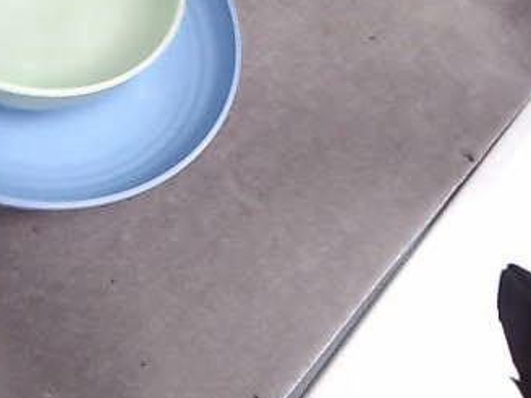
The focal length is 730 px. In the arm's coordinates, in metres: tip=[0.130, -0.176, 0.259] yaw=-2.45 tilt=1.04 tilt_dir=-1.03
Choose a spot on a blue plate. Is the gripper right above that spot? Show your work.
Blue plate: pixel (73, 144)
Spot straight below the gripper: below the picture
Error right in the picture ≈ -0.033 m
Error up in the picture ≈ 0.175 m
Picture right, in the arm's axes = (cos(yaw), sin(yaw)) = (cos(-2.45), sin(-2.45)) = (-0.770, -0.638)
Picture up, in the arm's axes = (-sin(yaw), cos(yaw)) = (0.638, -0.770)
Move = error right · picture right + error up · picture up = -0.033 · (-0.770, -0.638) + 0.175 · (0.638, -0.770) = (0.137, -0.114) m
New position = tip + move = (0.130, -0.176) + (0.137, -0.114) = (0.267, -0.290) m
Length of the move = √(0.137² + (-0.114)²) = 0.178 m
Lined up (within 0.02 m)? 0.178 ≥ 0.02, so no
